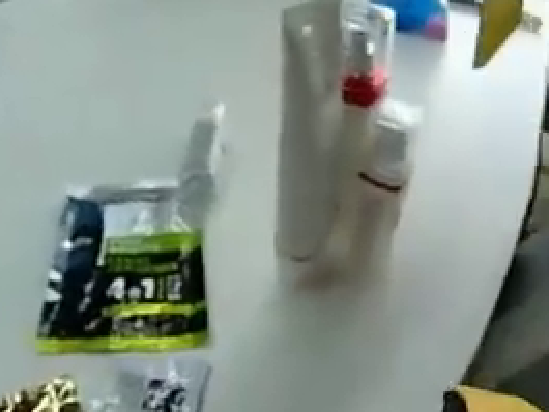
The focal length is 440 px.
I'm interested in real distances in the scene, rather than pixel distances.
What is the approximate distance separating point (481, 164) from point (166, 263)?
12.03 inches

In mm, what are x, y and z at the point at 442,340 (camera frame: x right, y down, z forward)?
(113, 85, 264)

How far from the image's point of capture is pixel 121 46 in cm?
58.0

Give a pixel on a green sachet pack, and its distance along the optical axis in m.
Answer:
(125, 272), 0.294 m

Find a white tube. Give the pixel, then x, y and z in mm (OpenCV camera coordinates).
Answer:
(305, 129), at (15, -35, 201)

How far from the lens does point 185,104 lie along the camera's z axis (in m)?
0.456

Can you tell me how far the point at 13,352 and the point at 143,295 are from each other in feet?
0.327

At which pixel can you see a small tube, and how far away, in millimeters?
(199, 156), 348 millimeters

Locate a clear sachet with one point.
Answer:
(156, 404)

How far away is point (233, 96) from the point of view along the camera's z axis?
468 mm

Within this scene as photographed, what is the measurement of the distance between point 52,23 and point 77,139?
43.3 cm

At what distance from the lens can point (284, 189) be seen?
0.234m

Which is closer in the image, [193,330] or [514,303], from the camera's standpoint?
[193,330]

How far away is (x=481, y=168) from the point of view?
39.1 centimetres

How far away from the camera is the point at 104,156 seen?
39.2 centimetres

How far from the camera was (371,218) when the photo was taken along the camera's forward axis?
263 mm

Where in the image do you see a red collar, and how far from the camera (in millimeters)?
[363,75], 237 millimeters

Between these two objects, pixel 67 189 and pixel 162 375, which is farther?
pixel 67 189

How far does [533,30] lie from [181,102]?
0.700 meters

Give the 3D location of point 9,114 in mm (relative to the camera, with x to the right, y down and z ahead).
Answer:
(-316, -114, 453)

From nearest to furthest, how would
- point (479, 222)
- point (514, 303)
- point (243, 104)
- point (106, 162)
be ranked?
point (514, 303)
point (479, 222)
point (106, 162)
point (243, 104)

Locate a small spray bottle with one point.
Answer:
(382, 170)

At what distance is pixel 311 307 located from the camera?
282 millimetres
